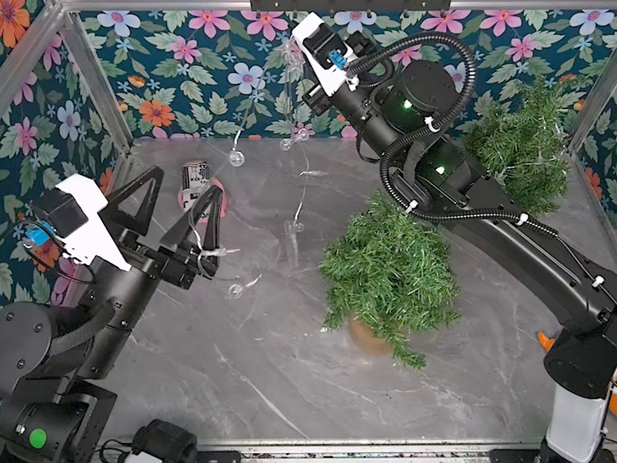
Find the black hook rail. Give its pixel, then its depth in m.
(293, 5), 0.933 m
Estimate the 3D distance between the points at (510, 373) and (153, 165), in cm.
92.7
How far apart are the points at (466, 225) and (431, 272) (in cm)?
17.6
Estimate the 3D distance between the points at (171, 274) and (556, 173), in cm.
69.1
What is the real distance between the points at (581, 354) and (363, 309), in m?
0.29
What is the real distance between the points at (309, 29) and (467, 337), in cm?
68.9
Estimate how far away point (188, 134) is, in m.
1.25
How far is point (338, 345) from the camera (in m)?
0.90
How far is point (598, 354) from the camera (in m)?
0.45
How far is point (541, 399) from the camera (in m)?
0.83
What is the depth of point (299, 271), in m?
0.98
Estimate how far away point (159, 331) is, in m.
0.91
